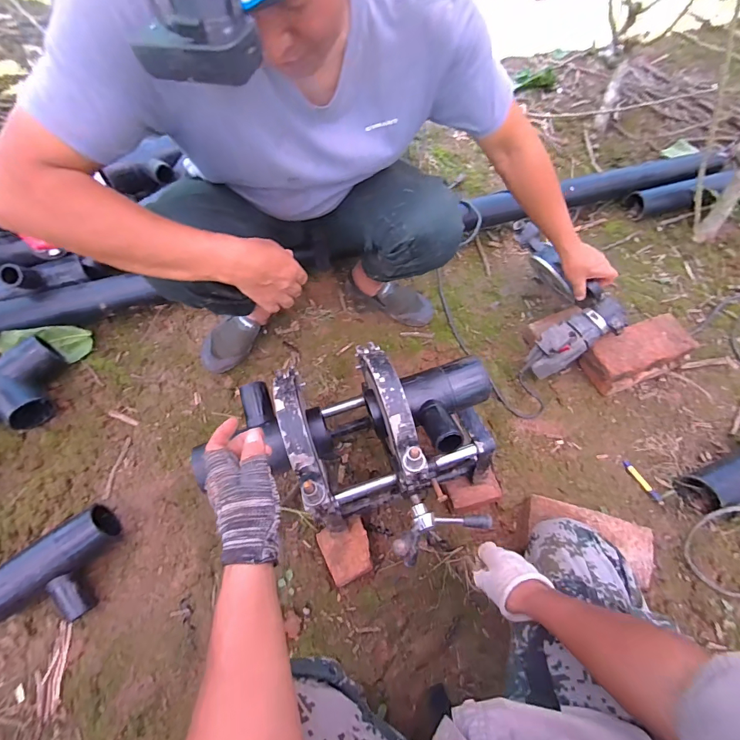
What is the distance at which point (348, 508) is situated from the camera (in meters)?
0.780

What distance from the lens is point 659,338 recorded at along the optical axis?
0.941 m

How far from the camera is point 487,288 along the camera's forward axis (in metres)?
1.120

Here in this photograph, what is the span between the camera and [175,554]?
792mm

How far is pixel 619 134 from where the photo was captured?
1521 mm

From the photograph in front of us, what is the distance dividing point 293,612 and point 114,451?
1.765 ft

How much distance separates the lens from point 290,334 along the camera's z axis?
104.0 centimetres

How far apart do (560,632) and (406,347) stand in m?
0.676

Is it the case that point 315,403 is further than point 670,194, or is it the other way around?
point 670,194

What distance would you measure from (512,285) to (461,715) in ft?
3.324

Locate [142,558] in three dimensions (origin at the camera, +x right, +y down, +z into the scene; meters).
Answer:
(-0.466, 0.387, 0.788)

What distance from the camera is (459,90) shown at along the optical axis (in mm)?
568

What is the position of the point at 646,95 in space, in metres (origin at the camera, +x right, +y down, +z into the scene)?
(1.184, -1.173, 1.628)

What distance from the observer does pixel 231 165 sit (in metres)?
0.580

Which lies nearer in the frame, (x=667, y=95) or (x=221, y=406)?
(x=221, y=406)

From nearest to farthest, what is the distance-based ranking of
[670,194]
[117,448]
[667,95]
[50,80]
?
[50,80], [117,448], [670,194], [667,95]

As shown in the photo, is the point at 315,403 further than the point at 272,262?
Yes

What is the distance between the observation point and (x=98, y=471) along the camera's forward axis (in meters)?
0.849

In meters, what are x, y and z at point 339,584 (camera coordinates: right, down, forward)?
(-0.060, 0.428, 0.760)

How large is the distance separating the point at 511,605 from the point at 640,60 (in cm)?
230.1

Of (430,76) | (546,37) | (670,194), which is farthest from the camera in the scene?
(546,37)

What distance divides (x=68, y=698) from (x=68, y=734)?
53mm

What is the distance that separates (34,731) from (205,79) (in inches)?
40.79
